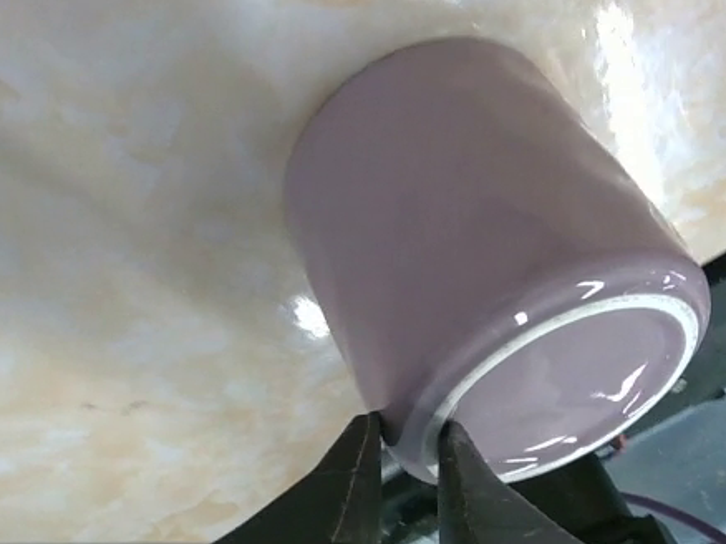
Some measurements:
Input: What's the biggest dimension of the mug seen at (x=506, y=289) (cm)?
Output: 11.4
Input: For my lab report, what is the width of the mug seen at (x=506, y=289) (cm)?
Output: 7.7
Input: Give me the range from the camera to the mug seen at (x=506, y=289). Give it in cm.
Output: 12.3
